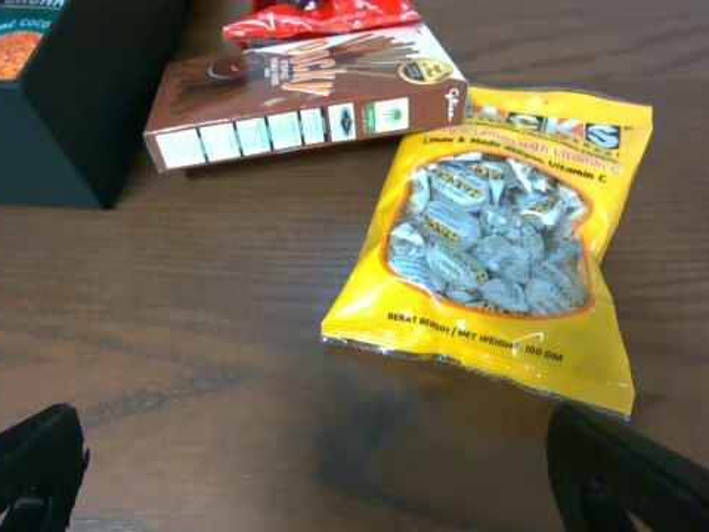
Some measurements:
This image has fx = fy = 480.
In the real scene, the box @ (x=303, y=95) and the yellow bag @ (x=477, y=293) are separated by 11.6 centimeters, point to point.
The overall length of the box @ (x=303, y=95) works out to 14.3 centimeters.
